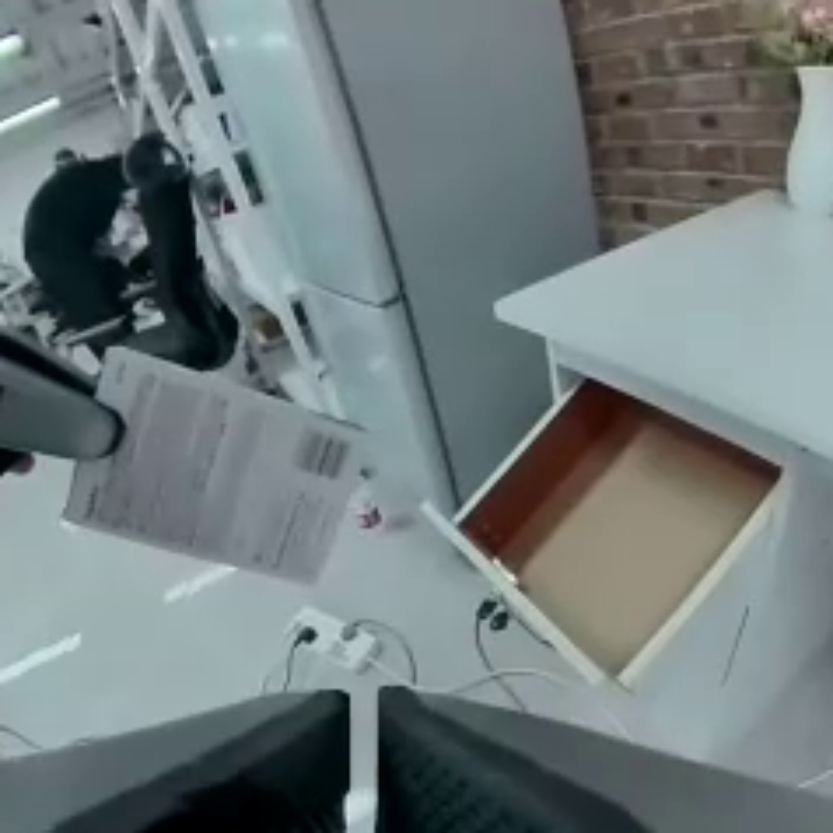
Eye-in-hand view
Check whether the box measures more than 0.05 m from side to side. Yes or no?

yes

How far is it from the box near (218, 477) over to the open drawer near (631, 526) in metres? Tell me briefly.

About 0.582 m.

